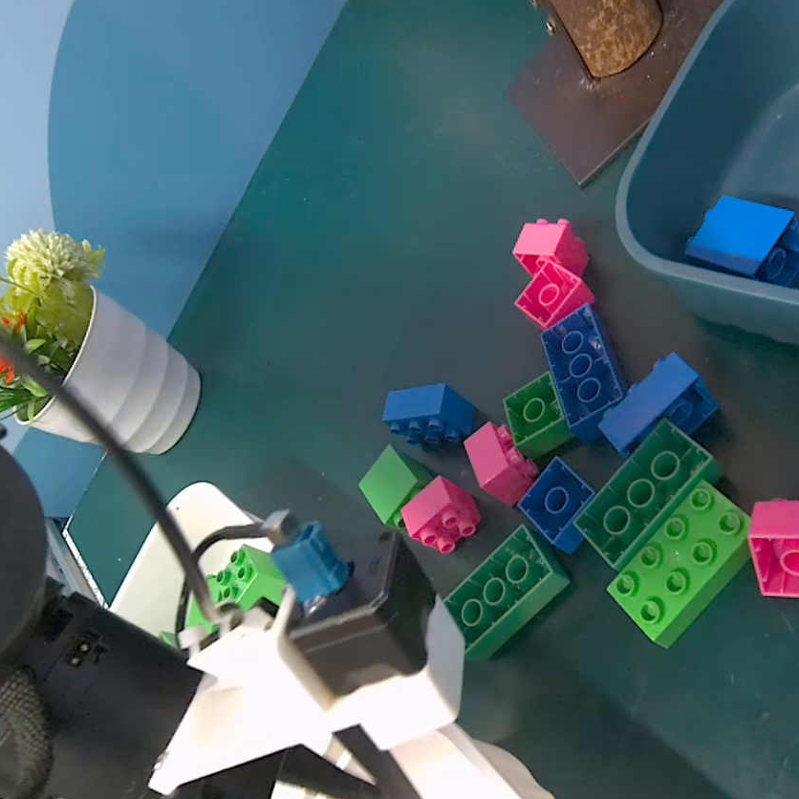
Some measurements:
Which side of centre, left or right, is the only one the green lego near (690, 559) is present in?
Right.
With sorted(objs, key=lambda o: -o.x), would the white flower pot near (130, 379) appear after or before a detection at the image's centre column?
After.
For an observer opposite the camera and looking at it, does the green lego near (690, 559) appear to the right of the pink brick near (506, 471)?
No.
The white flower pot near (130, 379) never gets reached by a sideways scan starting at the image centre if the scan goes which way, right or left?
Right.
